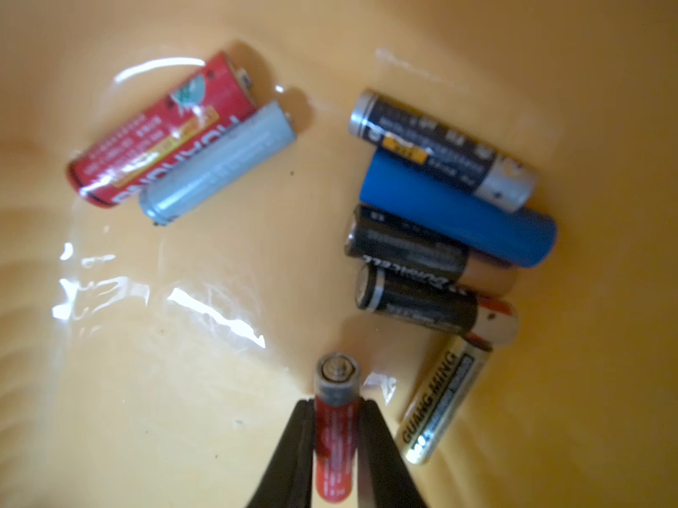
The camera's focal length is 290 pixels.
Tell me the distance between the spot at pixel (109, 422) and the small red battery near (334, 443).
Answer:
3.3 inches or so.
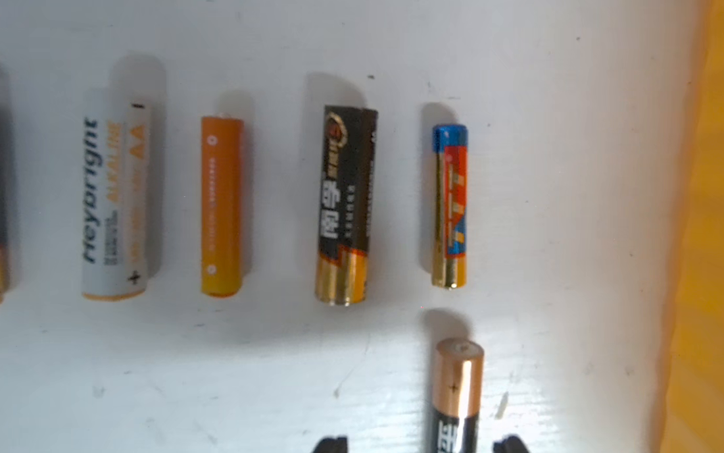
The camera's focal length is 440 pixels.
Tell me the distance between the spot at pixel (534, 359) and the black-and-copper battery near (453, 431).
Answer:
1.3 inches or so.
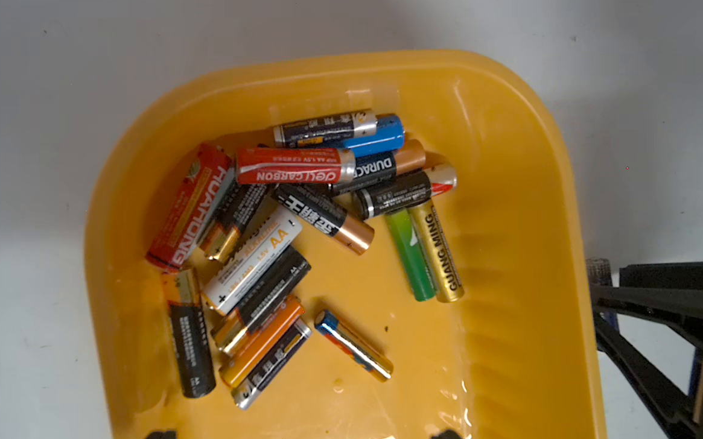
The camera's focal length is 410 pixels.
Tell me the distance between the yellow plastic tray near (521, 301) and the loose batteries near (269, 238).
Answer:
4.4 inches or so.
